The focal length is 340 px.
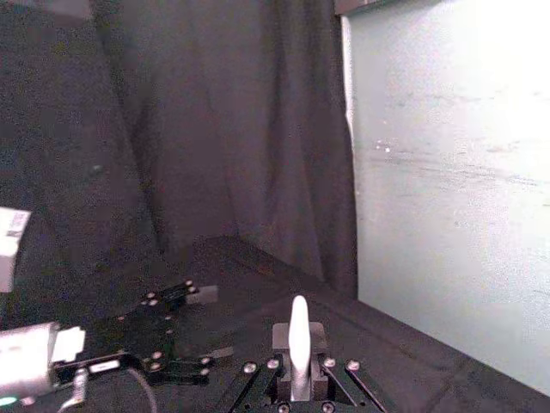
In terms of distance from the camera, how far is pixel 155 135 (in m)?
0.709

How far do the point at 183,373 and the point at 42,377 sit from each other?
0.112 m

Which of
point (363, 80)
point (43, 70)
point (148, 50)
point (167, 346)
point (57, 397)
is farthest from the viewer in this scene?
point (363, 80)

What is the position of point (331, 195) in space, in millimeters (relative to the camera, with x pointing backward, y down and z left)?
(-848, -28, -142)

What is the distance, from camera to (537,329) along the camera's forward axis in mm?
615

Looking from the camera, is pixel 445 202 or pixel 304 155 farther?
pixel 304 155

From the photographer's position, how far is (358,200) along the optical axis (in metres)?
0.874

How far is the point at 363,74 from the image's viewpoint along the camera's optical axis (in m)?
0.764

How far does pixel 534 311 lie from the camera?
61.1 centimetres

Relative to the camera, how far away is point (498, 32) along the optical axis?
0.543 meters

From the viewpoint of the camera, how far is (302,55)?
0.756 m

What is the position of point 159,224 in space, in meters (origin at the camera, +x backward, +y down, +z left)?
(-0.773, 0.039, 0.263)

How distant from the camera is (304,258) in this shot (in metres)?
0.911

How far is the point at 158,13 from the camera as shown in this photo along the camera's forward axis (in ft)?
2.131

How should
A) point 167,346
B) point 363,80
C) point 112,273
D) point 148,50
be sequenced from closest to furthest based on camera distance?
point 167,346
point 148,50
point 112,273
point 363,80

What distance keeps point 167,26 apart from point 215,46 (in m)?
0.100

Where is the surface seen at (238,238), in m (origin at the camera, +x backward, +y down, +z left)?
(-0.827, 0.077, 0.088)

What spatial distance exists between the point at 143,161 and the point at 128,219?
5.13 inches

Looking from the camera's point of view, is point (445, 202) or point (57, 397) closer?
point (57, 397)

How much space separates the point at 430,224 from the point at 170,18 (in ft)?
2.239

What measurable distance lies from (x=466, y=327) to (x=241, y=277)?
49.9 centimetres

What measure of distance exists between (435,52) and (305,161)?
0.354 meters
